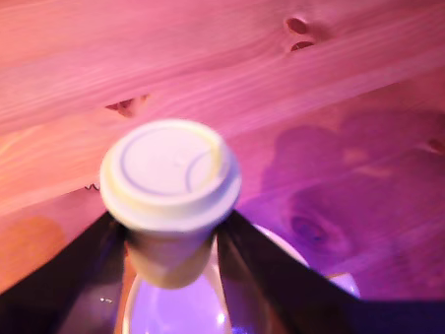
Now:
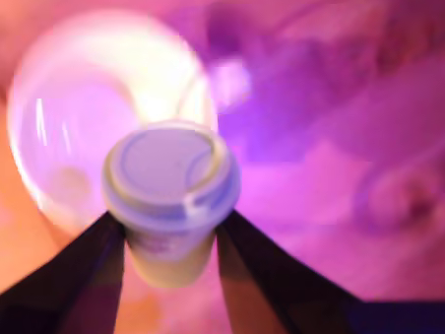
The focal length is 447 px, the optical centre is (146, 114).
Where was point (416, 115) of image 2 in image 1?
out of view
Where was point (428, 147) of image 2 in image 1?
out of view
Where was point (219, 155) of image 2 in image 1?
moved
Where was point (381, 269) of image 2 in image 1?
out of view
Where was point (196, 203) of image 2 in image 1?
moved
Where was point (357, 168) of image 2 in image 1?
out of view
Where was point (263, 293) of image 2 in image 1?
on the gripper
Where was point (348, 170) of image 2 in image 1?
out of view
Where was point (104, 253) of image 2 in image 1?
on the gripper
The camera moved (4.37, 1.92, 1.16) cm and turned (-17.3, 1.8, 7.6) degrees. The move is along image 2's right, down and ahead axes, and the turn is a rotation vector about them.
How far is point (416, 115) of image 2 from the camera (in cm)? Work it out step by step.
In image 1: out of view, so can't triangulate
Depth ~ 26.9 cm
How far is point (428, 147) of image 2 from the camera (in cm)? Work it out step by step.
In image 1: out of view, so can't triangulate
Depth ~ 26.7 cm
